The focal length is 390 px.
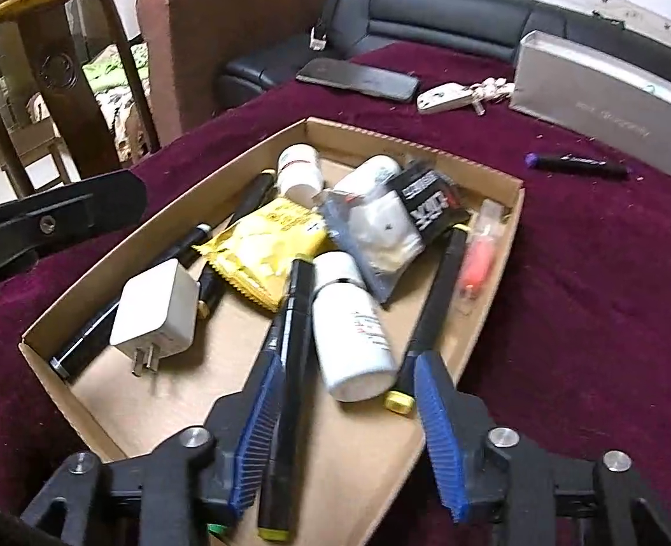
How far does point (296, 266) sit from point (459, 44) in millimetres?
1421

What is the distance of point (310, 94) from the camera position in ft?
1.498

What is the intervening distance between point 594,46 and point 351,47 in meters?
0.955

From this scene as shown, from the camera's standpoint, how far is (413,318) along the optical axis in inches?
8.80

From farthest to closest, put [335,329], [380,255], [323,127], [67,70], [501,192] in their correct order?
[67,70] > [323,127] > [501,192] > [380,255] > [335,329]

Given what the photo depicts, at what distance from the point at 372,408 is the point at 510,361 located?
87 millimetres

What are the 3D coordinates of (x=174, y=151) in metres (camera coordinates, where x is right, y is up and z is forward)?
(-0.161, 0.121, 0.357)

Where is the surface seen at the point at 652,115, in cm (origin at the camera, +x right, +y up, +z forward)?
(39.3, 19.4, 33.8)

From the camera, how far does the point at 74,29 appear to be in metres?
2.013

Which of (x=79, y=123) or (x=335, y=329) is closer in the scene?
(x=335, y=329)

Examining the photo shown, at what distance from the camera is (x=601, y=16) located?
102.3 centimetres

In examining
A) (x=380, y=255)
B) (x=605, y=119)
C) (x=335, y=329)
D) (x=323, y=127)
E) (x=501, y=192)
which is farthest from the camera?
(x=605, y=119)

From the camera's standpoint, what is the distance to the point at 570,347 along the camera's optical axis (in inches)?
8.32

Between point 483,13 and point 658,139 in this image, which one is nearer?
point 658,139

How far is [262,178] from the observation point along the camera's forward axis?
0.302 meters

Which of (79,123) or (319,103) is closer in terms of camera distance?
(319,103)

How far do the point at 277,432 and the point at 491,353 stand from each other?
0.420ft

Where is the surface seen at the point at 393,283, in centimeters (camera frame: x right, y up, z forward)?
(3.3, -0.6, 22.7)

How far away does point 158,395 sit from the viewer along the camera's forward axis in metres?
0.188

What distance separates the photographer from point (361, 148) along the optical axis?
1.050 feet

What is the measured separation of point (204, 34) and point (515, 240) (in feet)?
4.284

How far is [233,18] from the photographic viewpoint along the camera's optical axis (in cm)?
117.9

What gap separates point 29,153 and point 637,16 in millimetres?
2397
